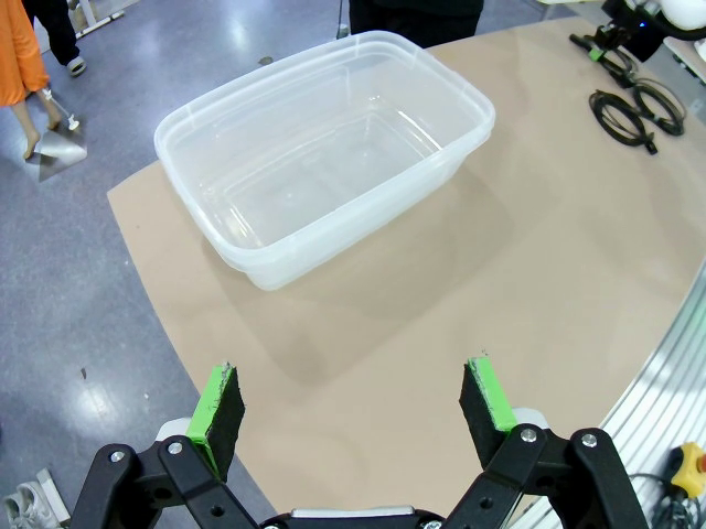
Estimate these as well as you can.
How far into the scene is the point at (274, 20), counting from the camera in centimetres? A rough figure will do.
about 214 centimeters
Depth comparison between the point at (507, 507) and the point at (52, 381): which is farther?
the point at (52, 381)
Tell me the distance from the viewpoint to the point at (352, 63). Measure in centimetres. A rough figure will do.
about 46 centimeters
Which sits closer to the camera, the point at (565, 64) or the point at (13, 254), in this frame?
the point at (565, 64)
